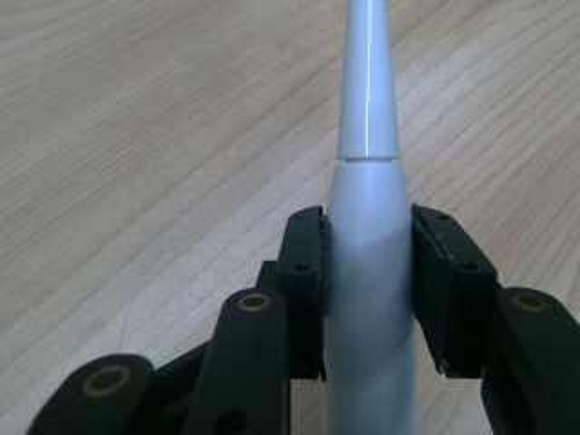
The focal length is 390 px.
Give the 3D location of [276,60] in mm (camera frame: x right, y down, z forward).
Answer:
(-5, -62, 158)

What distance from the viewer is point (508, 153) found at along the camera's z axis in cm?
14.8

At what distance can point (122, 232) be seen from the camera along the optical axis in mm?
147

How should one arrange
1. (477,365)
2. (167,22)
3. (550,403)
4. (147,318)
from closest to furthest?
1. (550,403)
2. (477,365)
3. (147,318)
4. (167,22)

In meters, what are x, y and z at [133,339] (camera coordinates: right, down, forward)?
(-0.054, 0.042, 0.141)

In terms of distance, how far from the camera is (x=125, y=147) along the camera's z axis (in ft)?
0.503

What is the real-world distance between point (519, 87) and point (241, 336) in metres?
0.153

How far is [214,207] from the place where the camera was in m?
0.148

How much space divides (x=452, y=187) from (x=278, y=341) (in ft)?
0.363

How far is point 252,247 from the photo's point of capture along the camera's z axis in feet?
0.475

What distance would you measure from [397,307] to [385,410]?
0.025 m

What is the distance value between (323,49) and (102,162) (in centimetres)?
9.5

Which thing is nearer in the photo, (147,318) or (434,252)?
(434,252)

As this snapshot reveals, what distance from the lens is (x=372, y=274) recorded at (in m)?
0.090

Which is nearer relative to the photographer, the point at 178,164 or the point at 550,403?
the point at 550,403

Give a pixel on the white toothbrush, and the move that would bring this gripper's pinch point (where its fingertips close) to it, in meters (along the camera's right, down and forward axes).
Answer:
(368,263), offset (-0.002, 0.003, -0.022)

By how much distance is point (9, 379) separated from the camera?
14.0 centimetres

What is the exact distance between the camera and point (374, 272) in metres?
0.090
